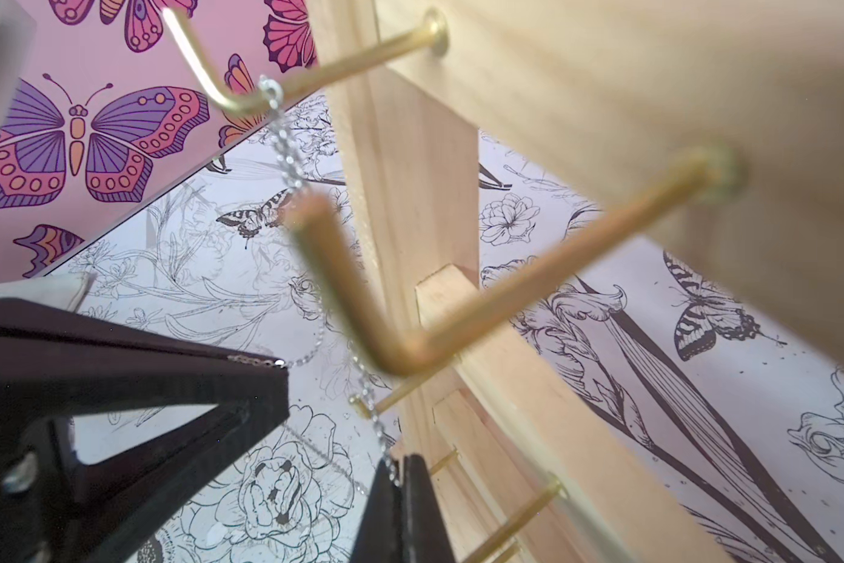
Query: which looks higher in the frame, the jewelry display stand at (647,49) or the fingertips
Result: the jewelry display stand at (647,49)
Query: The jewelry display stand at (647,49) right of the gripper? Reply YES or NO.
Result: YES
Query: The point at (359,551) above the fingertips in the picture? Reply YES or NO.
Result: NO
